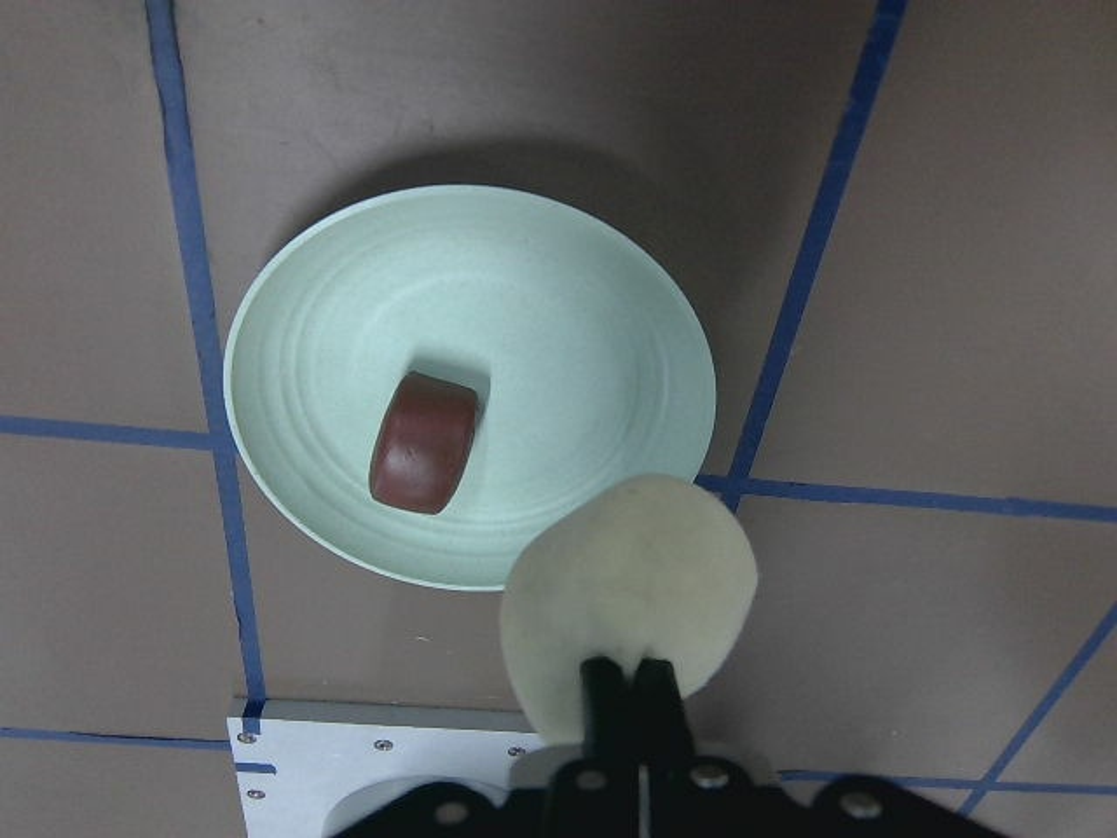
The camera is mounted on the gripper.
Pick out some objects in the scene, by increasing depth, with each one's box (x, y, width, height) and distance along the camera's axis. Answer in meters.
- dark red cylindrical object: [368, 372, 110, 141]; 0.322 m
- light green plate: [225, 185, 491, 405]; 0.346 m
- white metal plate: [227, 702, 316, 136]; 0.487 m

